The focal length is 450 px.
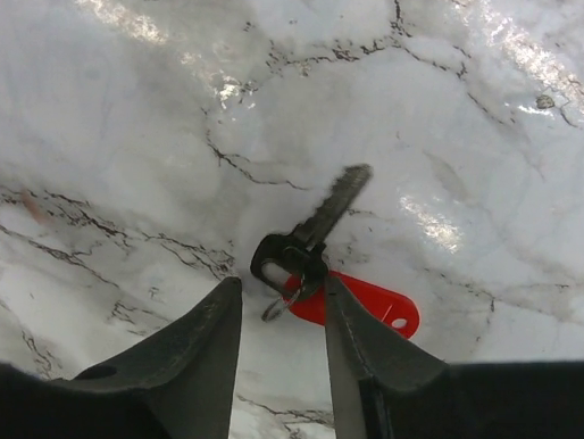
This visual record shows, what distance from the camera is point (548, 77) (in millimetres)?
116

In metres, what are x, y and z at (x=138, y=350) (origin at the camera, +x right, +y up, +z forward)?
(-0.030, -0.026, 0.087)

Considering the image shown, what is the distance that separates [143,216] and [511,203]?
0.382ft

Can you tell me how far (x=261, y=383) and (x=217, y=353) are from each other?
0.077 meters

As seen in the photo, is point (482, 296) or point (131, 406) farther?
point (482, 296)

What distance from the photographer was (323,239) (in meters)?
0.145

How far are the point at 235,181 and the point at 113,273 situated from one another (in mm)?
61

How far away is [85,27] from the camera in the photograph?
0.123m

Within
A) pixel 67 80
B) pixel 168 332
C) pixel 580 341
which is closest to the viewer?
pixel 168 332

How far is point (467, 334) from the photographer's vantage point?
0.157 m

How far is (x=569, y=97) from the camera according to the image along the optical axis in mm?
117

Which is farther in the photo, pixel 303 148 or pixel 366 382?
pixel 303 148

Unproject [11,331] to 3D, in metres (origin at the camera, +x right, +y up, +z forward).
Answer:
(-0.115, -0.046, 0.182)

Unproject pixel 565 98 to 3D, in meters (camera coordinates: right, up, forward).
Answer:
(0.073, 0.032, 0.117)

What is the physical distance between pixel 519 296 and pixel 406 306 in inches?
1.48

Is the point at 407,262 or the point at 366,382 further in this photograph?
the point at 407,262

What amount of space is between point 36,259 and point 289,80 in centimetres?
11.3

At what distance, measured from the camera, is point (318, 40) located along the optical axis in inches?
4.64

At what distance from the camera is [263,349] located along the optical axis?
171 millimetres

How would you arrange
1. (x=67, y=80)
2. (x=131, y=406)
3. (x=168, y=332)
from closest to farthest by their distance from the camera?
(x=131, y=406)
(x=168, y=332)
(x=67, y=80)

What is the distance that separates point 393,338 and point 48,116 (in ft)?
0.391

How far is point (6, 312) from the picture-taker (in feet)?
0.580

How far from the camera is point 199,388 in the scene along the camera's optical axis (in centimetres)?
9.1
